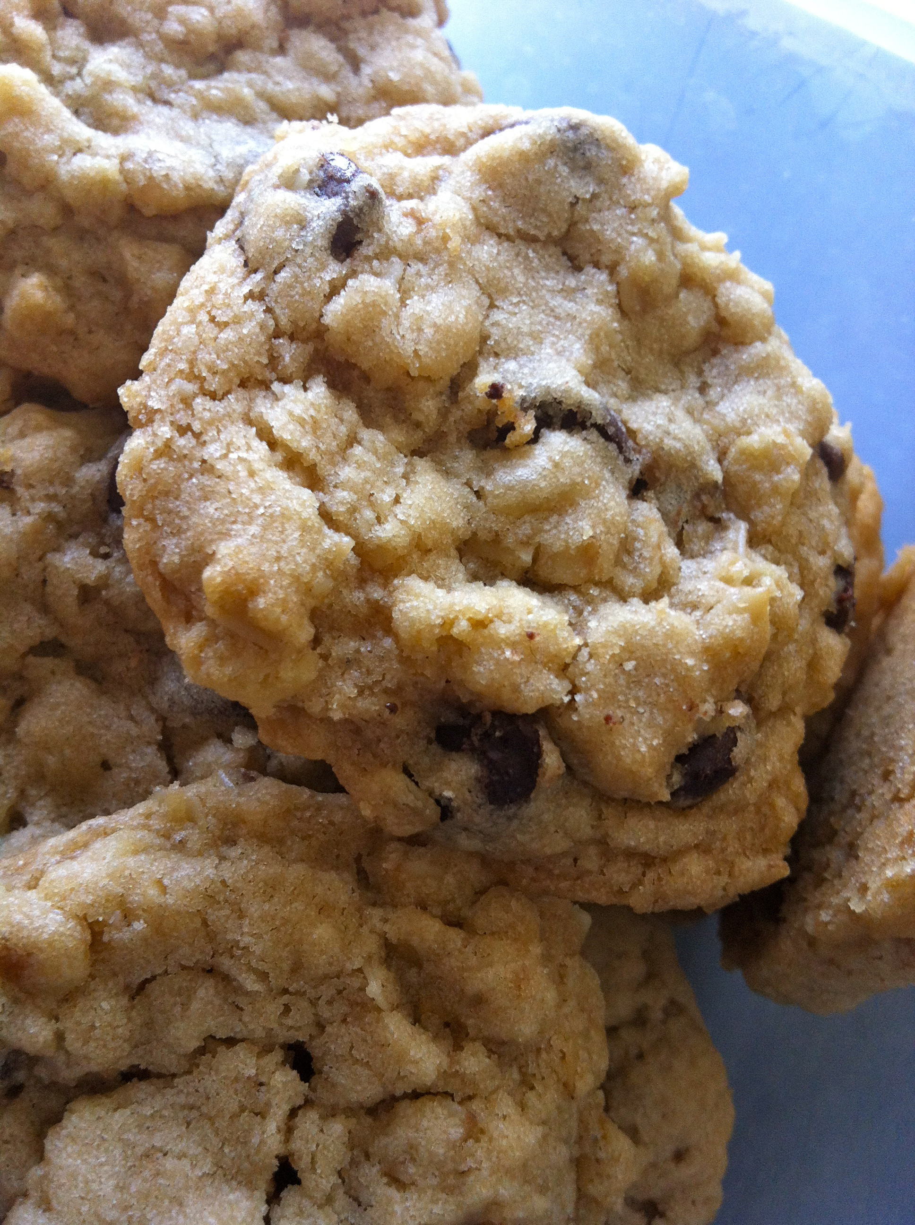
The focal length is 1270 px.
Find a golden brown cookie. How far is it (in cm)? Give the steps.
Pixel: (499, 499)
Endpoints: (272, 150), (750, 884)
Apparent size = sqrt((750 - 272)^2 + (884 - 150)^2) = 876 px
Actual size: about 7.5 cm
Distance from the camera = focal length * actual size / apparent size = 1270 * 7.5 / 876 = 10.9 cm
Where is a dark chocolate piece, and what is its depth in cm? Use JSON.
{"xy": [497, 752], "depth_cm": 10.4}
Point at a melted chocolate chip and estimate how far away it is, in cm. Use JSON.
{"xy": [350, 200], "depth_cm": 10.7}
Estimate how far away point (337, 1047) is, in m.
0.107
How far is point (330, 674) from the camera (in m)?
0.103
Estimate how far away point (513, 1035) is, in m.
0.110
